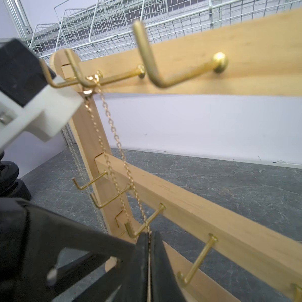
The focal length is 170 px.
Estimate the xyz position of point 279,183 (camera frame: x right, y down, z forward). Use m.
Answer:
(0.266, 0.063, 0.358)

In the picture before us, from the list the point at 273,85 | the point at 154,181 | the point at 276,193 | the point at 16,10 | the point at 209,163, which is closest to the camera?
the point at 273,85

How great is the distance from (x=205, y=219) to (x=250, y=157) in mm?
431

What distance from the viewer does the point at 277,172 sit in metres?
0.382

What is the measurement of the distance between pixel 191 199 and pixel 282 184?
0.346 meters

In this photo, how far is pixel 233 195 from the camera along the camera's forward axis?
352 mm

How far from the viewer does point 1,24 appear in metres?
0.517

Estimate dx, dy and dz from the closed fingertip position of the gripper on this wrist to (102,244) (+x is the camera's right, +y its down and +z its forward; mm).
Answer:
(-28, 5, 8)

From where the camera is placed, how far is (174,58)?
2.82 inches

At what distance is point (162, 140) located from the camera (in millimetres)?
555

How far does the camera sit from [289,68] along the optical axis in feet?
0.169

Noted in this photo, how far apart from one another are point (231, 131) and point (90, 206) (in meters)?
0.396

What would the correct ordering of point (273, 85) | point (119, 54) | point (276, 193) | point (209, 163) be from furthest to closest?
1. point (209, 163)
2. point (276, 193)
3. point (119, 54)
4. point (273, 85)

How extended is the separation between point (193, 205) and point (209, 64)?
0.077 meters

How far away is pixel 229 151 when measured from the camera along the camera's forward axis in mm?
473

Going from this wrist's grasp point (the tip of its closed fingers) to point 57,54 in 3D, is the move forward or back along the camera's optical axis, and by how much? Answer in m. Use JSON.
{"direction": "forward", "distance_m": 0.031}

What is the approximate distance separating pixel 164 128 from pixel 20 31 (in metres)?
0.573

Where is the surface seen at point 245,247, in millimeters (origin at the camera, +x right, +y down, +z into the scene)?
(48, 46, 89)

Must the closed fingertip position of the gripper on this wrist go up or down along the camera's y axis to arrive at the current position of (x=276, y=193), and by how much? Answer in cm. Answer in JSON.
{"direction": "down", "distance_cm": 2.9}

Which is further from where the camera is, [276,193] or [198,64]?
[276,193]

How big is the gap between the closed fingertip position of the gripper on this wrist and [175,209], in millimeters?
28

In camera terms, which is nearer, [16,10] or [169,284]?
[169,284]

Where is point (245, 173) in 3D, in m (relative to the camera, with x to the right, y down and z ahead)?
(0.219, 0.049, 0.398)

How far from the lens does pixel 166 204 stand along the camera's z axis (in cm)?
12.0

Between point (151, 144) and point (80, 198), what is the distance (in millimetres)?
271

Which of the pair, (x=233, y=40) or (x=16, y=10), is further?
(x=16, y=10)

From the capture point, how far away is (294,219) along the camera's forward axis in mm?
290
